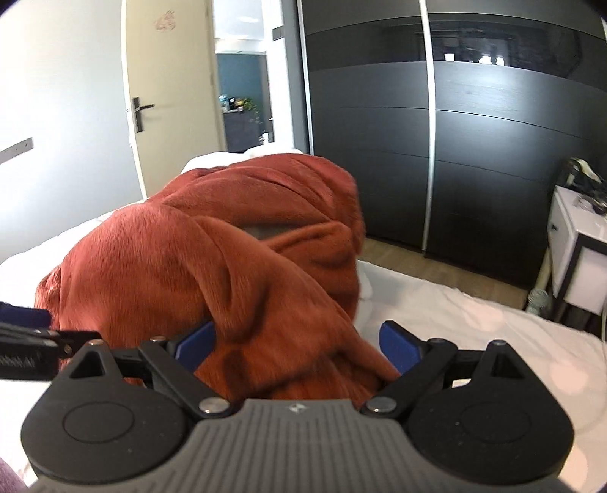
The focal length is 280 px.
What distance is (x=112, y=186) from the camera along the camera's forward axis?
1600 mm

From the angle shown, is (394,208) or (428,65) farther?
(394,208)

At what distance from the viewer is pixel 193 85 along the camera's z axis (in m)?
1.737

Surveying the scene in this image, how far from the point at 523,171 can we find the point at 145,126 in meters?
2.138

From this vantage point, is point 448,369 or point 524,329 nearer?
point 448,369

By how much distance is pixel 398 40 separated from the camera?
1.007 m

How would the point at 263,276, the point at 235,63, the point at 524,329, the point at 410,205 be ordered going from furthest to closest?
the point at 235,63 → the point at 410,205 → the point at 524,329 → the point at 263,276

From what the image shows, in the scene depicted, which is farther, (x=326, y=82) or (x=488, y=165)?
(x=326, y=82)

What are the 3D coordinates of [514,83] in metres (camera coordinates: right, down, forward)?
(0.891, -0.712, 0.752)

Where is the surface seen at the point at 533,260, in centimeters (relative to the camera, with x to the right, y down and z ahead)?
(110.8, 1.7, 100.6)

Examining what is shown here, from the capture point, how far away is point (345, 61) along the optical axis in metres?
1.248

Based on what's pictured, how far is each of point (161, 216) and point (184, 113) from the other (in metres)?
1.987

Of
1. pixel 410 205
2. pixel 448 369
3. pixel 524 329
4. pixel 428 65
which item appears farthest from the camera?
pixel 410 205

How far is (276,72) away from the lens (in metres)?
1.460

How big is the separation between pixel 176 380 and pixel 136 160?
6.481 feet

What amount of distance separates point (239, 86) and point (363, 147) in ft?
11.122

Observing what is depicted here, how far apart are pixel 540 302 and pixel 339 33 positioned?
1.611m

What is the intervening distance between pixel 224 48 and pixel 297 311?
15.097ft

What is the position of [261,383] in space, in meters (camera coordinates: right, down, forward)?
(-0.021, 0.071, 0.149)

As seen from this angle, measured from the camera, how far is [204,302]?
16.8cm

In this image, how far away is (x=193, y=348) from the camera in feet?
0.353

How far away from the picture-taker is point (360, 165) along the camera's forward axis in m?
1.473

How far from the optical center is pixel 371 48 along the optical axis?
1.119 m
